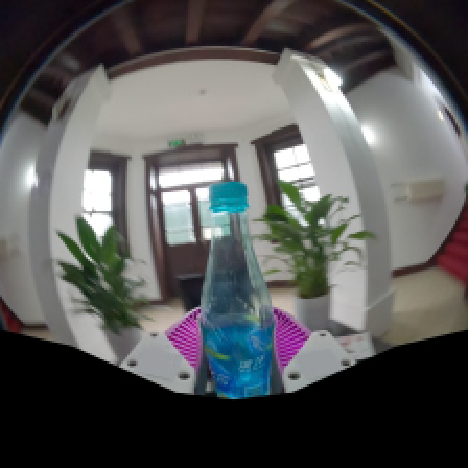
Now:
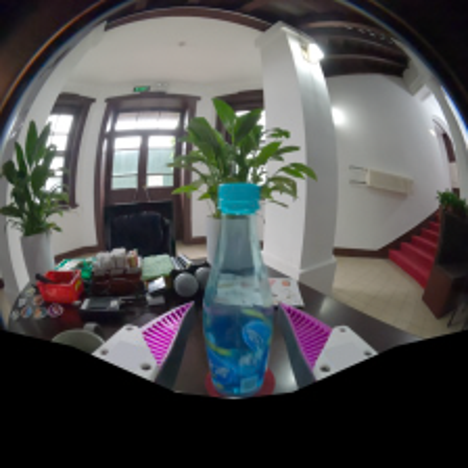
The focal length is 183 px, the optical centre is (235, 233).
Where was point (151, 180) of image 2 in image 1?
[207, 232]
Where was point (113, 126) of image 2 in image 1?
[158, 183]
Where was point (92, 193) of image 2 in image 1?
[150, 249]
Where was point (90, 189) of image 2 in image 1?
[147, 245]
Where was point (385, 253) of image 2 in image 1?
[435, 262]
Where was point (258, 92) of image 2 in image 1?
[292, 128]
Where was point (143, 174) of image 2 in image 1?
[198, 227]
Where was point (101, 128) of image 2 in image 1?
[145, 186]
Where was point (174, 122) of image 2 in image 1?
[218, 172]
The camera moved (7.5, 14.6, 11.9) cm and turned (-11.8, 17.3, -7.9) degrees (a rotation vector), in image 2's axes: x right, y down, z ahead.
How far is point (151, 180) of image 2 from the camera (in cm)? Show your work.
In image 1: (207, 232)
Lens distortion: too large to triangulate
Estimated depth ≈ 343.7 cm
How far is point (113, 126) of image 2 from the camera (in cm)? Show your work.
In image 1: (158, 183)
Lens distortion: too large to triangulate
Estimated depth ≈ 258.6 cm
